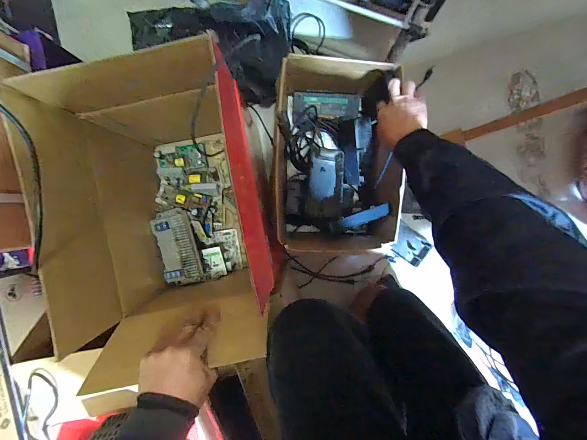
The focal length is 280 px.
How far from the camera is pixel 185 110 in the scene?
0.701 meters

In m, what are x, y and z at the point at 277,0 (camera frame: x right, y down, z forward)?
(-0.035, -0.496, 0.629)

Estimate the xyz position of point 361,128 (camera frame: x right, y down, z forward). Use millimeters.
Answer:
(170, -229, 698)

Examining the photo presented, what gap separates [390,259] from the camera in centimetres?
77.8

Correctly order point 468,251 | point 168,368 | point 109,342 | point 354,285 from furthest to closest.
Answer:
1. point 354,285
2. point 109,342
3. point 168,368
4. point 468,251

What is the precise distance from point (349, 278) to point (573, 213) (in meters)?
0.653

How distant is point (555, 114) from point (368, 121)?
0.482 metres

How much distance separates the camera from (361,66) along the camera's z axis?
561 millimetres

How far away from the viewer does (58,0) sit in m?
0.736

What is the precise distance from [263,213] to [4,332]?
50.7 cm

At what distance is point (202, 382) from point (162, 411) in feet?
0.163

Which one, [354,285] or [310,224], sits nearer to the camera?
[310,224]

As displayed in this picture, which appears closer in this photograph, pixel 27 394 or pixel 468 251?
pixel 468 251

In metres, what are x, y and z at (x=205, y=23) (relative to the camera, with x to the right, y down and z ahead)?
(-0.223, -0.500, 0.706)

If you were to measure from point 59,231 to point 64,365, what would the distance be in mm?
292

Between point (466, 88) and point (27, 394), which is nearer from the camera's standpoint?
point (27, 394)

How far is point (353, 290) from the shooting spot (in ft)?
2.600

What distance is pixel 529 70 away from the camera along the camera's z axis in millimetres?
735

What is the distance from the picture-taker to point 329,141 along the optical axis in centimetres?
73.4

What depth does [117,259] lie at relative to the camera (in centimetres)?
53.3

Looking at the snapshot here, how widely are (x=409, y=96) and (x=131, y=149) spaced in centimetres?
58.4

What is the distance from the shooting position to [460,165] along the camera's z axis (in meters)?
0.327

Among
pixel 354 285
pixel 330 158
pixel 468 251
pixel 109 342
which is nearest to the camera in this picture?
pixel 468 251
